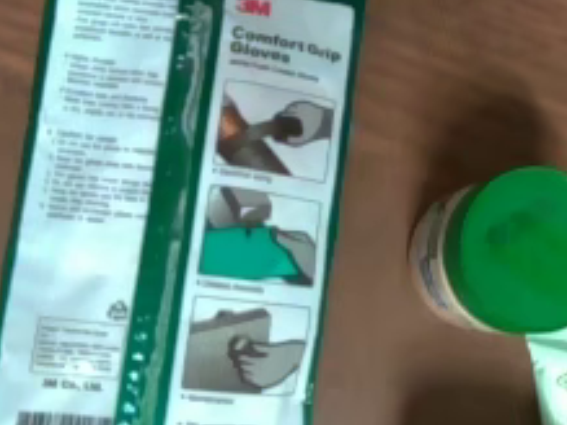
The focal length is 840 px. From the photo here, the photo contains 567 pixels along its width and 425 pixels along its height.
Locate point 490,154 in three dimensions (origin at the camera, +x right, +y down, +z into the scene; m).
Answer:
(0.103, -0.029, 0.406)

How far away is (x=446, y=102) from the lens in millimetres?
407

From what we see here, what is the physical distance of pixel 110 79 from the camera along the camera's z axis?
38.2 centimetres

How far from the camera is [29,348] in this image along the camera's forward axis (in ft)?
1.208

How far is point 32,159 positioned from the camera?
14.98 inches

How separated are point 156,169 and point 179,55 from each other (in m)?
0.052

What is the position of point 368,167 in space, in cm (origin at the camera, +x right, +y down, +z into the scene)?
(4.2, -2.2, 40.1)

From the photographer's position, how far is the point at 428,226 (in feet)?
1.223

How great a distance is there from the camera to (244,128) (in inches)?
14.97

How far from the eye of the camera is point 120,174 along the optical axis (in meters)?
0.377

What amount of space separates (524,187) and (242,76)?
138 millimetres

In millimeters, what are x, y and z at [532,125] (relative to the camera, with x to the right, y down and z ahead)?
(125, -44, 410)

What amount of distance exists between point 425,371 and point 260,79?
15.6cm

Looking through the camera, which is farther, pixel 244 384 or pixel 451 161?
pixel 451 161

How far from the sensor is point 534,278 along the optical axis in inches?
12.52

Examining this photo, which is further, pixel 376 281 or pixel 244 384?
pixel 376 281

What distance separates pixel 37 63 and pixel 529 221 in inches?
8.74

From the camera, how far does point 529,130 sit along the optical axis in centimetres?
41.0

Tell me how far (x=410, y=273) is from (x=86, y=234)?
145 millimetres

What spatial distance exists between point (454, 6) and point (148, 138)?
162 millimetres
